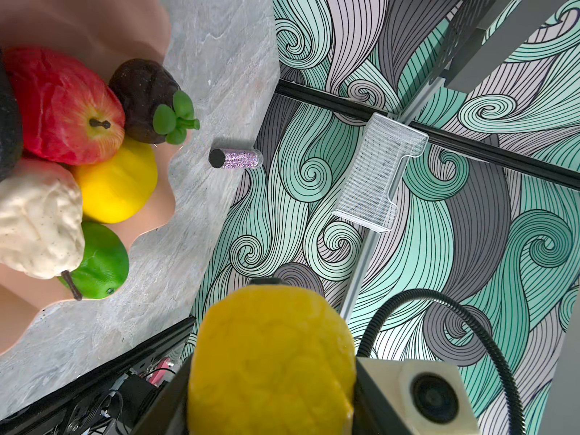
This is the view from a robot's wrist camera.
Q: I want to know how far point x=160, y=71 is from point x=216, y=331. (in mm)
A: 201
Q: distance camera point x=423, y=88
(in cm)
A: 59.5
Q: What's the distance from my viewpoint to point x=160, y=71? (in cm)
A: 18.9
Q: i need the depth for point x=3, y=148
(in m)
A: 0.107
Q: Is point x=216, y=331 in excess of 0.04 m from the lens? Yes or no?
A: yes
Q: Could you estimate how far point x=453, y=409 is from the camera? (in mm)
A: 70
